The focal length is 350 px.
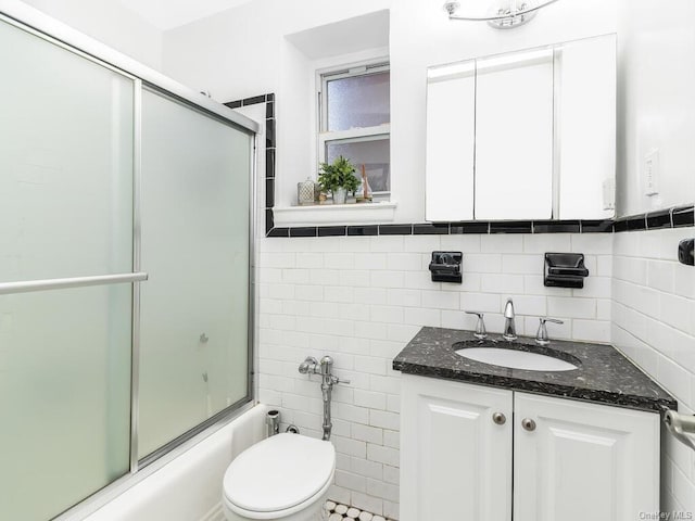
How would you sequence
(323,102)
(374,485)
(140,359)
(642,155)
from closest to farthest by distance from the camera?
1. (642,155)
2. (140,359)
3. (374,485)
4. (323,102)

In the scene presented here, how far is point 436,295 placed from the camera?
1529 millimetres

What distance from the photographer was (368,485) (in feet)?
5.41

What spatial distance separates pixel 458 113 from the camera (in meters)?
1.36

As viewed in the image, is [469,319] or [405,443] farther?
[469,319]

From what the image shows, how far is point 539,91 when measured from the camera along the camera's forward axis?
1250 millimetres

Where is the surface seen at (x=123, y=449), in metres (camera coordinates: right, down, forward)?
(-0.78, 0.66, 1.24)

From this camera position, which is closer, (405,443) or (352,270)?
(405,443)

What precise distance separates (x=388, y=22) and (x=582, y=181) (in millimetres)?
1170

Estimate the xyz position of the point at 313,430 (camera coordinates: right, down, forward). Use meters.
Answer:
(-0.17, 0.85, 1.78)

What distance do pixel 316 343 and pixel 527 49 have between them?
1.50m

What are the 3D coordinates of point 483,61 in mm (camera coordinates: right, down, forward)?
(507, -742, 1320)

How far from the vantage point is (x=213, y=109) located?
1.60 metres

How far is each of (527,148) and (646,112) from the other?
1.09ft

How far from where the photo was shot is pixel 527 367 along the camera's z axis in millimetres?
1290

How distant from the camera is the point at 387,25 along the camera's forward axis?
1728 mm

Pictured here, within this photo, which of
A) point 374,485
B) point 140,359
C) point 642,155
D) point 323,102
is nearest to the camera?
point 642,155

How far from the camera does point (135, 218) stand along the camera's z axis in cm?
128

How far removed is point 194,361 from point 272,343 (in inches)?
16.4

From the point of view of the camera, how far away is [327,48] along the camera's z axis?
1918mm

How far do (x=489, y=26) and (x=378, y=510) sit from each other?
2.15 m

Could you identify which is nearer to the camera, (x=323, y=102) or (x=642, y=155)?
(x=642, y=155)

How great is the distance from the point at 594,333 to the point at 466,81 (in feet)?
3.47
